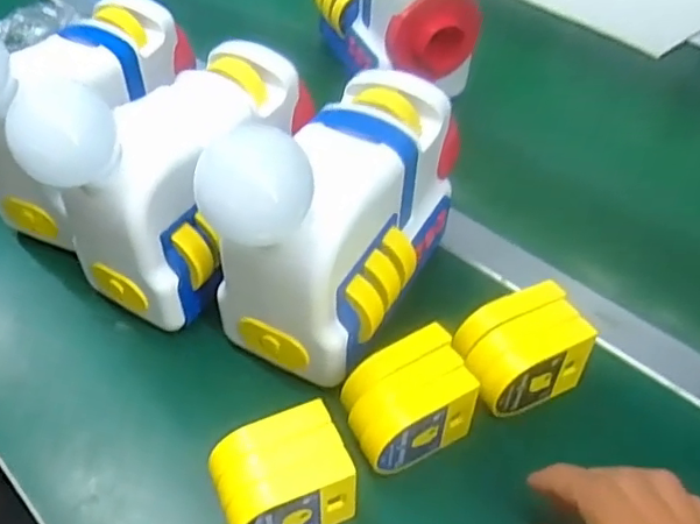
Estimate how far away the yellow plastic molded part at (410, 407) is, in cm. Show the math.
Edges: (351, 431), (467, 367)
Real size ≈ 8.3 cm
Size in the image = √((467 - 351)² + (431 - 367)²) = 132 px
Focal length ≈ 670 px
Distance from the camera = focal length × real size / size in the image = 670 × 8.3 / 132 = 42.1 cm
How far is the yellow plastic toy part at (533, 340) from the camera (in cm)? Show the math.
Edges: (480, 393), (597, 331)
Real size ≈ 8.7 cm
Size in the image = √((597 - 480)² + (393 - 331)²) = 132 px
Distance from the camera = focal length × real size / size in the image = 670 × 8.7 / 132 = 44.2 cm
